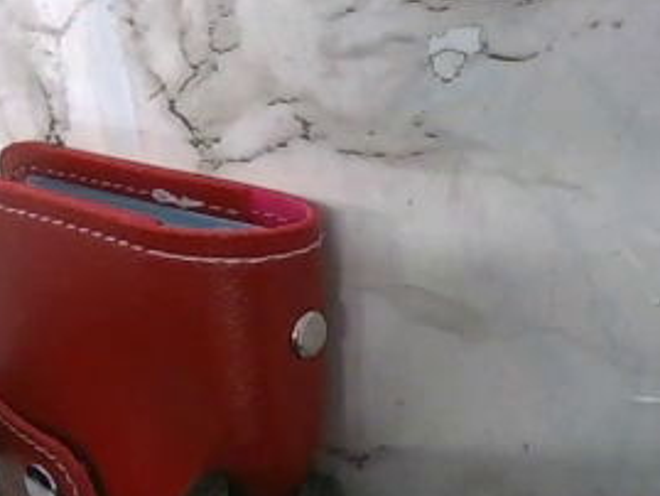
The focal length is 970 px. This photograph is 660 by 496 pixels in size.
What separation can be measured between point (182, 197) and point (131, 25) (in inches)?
1.10

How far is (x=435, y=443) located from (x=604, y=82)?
0.06 meters

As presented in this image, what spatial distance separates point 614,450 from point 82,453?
0.287ft

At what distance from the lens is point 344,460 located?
0.479 feet

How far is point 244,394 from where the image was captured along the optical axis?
0.13 meters

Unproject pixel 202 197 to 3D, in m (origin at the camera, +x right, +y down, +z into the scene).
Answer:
(-0.019, -0.007, 0.142)

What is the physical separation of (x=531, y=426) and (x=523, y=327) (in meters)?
0.01

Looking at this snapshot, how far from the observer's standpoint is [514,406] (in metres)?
0.12

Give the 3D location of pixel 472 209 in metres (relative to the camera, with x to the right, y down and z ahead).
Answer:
(0.018, -0.004, 0.122)

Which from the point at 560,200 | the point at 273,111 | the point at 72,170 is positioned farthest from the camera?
the point at 72,170

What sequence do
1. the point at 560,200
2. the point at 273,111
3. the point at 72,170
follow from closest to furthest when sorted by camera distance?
the point at 560,200 → the point at 273,111 → the point at 72,170

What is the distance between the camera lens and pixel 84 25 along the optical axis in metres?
0.16

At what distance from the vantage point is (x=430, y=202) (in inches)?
4.93

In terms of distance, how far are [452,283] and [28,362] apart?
75 mm

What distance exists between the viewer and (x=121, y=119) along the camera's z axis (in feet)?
0.52

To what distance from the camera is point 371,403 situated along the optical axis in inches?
5.51

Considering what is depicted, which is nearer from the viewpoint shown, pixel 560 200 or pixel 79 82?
pixel 560 200

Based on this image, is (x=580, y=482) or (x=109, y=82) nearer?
(x=580, y=482)

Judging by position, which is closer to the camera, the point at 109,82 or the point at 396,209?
the point at 396,209

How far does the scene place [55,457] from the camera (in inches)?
6.21

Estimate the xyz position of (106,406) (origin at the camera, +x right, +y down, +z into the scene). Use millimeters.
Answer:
(-35, 25, 149)

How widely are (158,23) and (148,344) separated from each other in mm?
48

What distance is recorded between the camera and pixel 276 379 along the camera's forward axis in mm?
132
